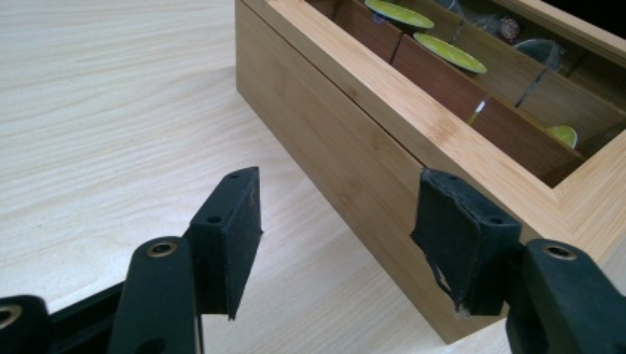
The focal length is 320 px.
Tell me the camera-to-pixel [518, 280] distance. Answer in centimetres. 6.8 cm
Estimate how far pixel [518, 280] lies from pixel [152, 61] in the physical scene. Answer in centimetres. 29.7 cm
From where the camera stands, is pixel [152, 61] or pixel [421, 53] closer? pixel [421, 53]
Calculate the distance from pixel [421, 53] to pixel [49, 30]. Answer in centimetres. 31.1 cm
